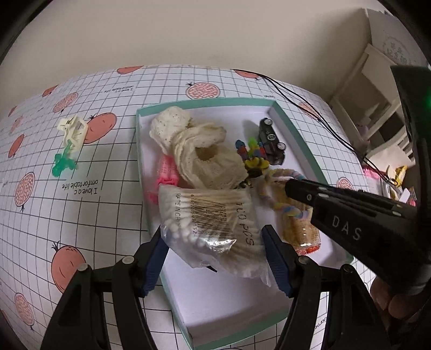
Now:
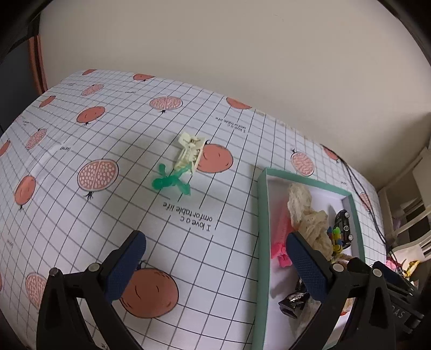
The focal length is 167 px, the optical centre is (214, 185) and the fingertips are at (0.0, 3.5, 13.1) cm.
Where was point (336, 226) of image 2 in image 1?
[258, 139]
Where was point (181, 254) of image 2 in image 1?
[79, 224]
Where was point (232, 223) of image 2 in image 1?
[116, 177]
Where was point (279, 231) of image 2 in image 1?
[160, 166]
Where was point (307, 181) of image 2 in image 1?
[198, 105]
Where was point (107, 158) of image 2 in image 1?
[28, 172]
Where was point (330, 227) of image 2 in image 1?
[239, 141]
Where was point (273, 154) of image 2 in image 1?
[162, 95]
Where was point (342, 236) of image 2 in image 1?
[266, 148]
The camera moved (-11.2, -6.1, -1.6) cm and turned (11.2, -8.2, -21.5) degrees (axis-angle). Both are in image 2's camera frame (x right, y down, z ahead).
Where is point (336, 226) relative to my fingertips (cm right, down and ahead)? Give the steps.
Match in image 1: (258, 139)
Lens distortion: too large to triangulate
Depth ~ 23.0 cm
Right of the camera ~ 21.6 cm
Down from the camera ~ 7.3 cm
From the fingertips = (right, down, depth) - fingertips = (21.6, 7.3, 23.0) - (0.0, 3.5, 13.1) = (21.6, 3.8, 9.9) cm
Between the fingers? no
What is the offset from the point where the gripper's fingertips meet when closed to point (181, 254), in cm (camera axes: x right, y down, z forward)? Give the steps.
Match in image 1: (79, 224)
Lens distortion: too large to triangulate
Depth ~ 17.6 cm
Right of the camera ~ -3.7 cm
Down from the camera ~ 7.9 cm
From the fingertips = (right, down, depth) - fingertips = (-3.7, 7.9, 17.6) - (0.0, 3.5, 13.1) = (-3.7, 4.4, 4.5) cm
Between the fingers? no
